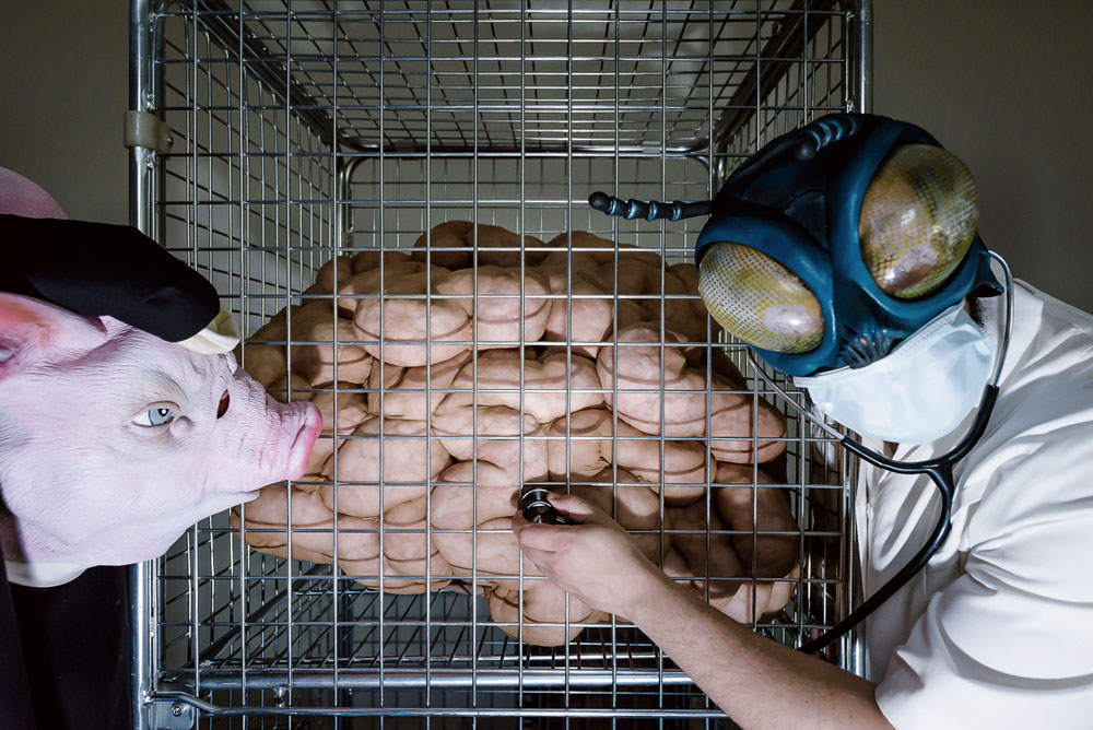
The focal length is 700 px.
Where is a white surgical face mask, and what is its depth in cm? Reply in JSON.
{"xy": [912, 383], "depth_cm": 66.5}
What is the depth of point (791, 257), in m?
0.598
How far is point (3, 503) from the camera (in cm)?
63.8
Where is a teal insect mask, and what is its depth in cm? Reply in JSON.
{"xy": [835, 242], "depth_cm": 59.1}
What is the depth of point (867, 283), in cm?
59.4
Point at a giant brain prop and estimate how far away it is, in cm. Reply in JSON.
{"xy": [516, 426], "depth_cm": 86.4}
